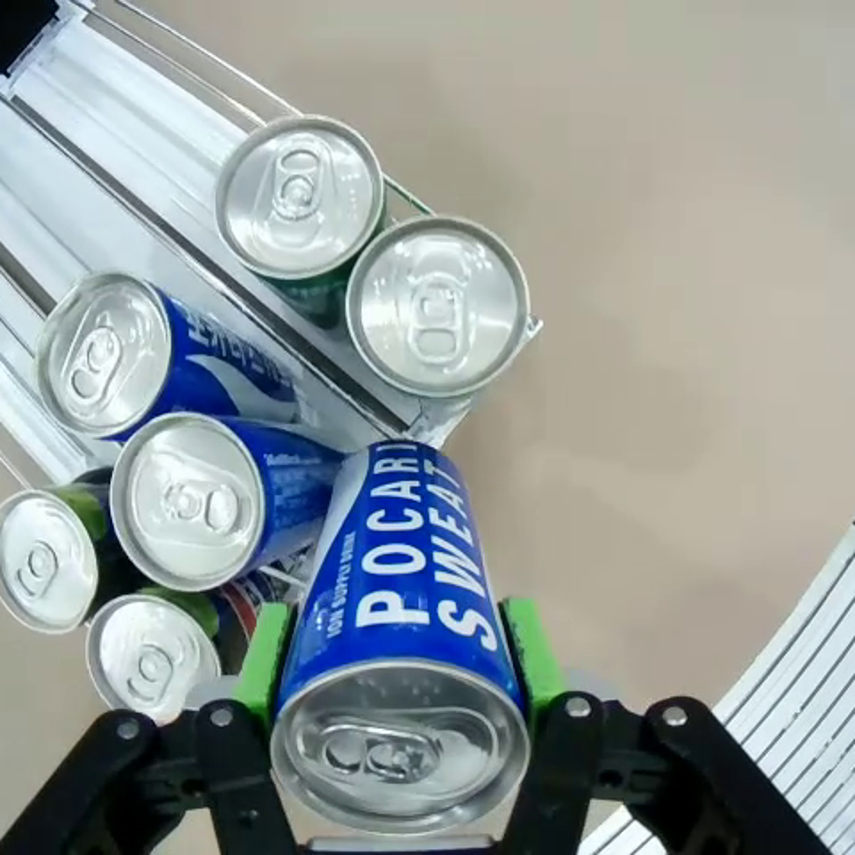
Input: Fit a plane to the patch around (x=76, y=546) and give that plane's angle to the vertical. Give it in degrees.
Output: 86°
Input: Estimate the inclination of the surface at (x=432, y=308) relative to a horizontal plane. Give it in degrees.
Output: 5°
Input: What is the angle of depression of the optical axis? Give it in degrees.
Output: 90°
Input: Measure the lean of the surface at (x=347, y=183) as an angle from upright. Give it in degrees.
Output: 88°
